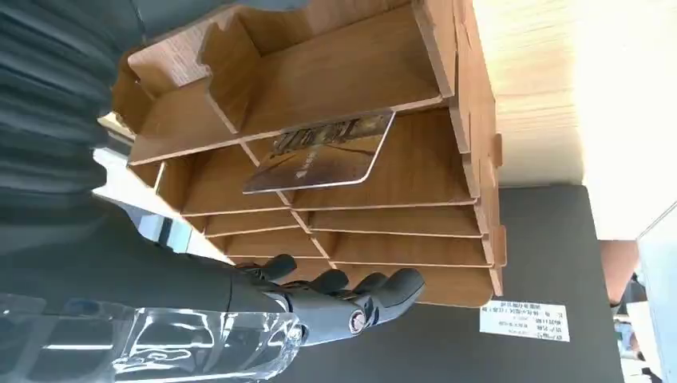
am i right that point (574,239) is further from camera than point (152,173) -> yep
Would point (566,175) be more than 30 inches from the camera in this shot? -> nope
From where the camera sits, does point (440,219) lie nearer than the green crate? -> I don't see a green crate.
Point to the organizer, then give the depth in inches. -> (416,183), 6.5 inches
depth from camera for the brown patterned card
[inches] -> 5.1 inches
